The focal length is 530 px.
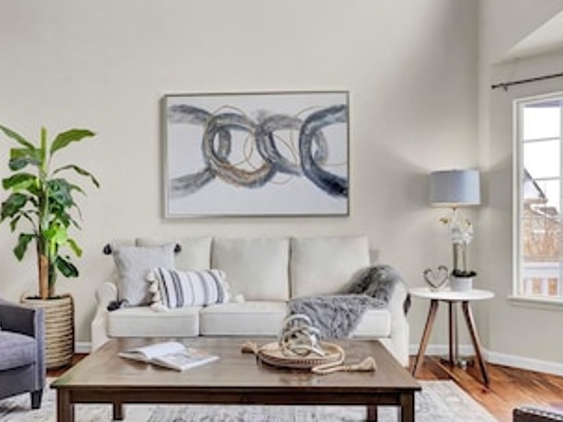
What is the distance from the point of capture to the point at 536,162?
427 cm

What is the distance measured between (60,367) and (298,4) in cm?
353

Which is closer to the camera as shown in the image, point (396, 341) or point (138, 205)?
point (396, 341)

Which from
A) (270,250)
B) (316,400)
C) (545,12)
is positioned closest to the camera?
(316,400)

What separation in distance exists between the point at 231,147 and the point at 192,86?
632 millimetres

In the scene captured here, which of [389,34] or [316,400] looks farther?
[389,34]

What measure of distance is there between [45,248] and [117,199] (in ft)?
2.52

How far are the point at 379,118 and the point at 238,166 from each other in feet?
4.12

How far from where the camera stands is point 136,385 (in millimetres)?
1989

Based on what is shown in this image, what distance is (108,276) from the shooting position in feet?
14.7

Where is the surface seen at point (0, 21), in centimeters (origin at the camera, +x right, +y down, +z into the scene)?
(-247, -166, 454)

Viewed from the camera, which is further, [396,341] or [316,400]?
[396,341]

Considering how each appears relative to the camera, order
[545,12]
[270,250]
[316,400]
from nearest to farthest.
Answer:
[316,400]
[545,12]
[270,250]

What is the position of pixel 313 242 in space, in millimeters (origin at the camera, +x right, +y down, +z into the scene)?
(236, 260, 4330)

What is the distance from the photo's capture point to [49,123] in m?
4.53

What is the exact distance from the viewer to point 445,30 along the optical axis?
4.64m

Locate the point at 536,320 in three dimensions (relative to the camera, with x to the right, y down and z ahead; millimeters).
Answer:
(1879, 827, 4130)

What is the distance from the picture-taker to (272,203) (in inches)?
178

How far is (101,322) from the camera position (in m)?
3.71

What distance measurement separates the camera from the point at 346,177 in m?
4.55

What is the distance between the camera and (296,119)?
456cm

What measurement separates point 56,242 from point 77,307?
0.82m

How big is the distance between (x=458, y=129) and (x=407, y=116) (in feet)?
1.39
